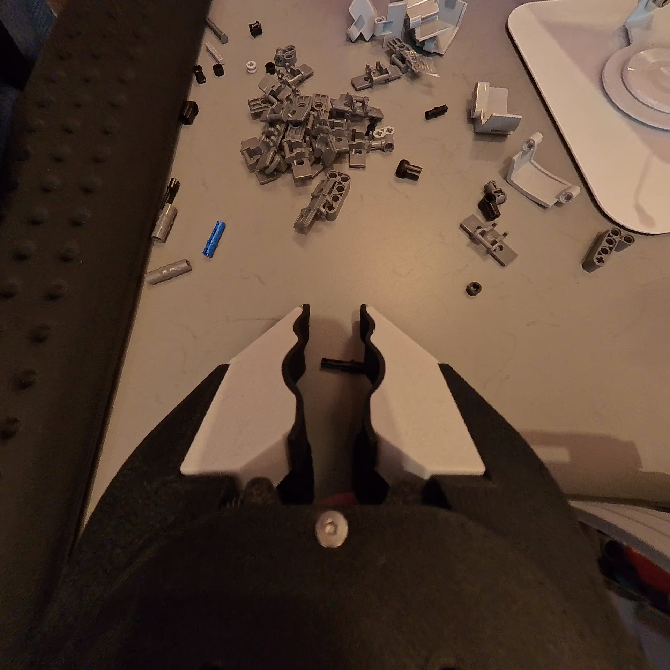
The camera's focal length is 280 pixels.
(1) depth of the spot at (x=614, y=459)
[cm] Format: JSON
Solution: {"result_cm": 14.0}
(2) I want to know how far the spot at (x=233, y=374) is from the spot at (x=458, y=268). [cm] Format: JSON
Solution: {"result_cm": 14.5}
(3) How far does the camera sit from the spot at (x=233, y=374) (cm)? Format: JSON
Solution: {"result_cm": 8.8}
(4) camera to the spot at (x=458, y=268) distance pls
[cm] Format: JSON
Solution: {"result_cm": 17.0}
(5) The spot at (x=314, y=39) or the spot at (x=183, y=235), farther from camera? Format: JSON
Solution: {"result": "spot at (x=314, y=39)"}
